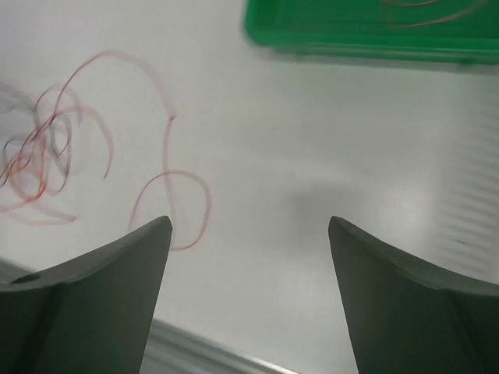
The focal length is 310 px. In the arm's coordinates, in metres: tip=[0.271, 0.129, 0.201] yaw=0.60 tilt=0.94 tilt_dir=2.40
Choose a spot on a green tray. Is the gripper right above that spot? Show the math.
Green tray: pixel (304, 33)
Spot straight below the gripper: (302, 211)
Gap right in the image: about 0.012 m
Gap up in the image: about 0.159 m
Image right, in the arm's axes = (cos(yaw), sin(yaw)) = (cos(0.60), sin(0.60)) = (0.825, 0.565)
Image up, in the arm's axes = (-sin(yaw), cos(yaw)) = (-0.565, 0.825)
Move = gap right * image right + gap up * image up = 0.012 * (0.825, 0.565) + 0.159 * (-0.565, 0.825) = (-0.080, 0.138) m
Goal = tip + move = (0.271, 0.129) + (-0.080, 0.138) = (0.191, 0.267) m
Length of the move = sqrt((-0.080)^2 + 0.138^2) = 0.160 m
Lined up (within 0.02 m)? 0.160 >= 0.02, so no
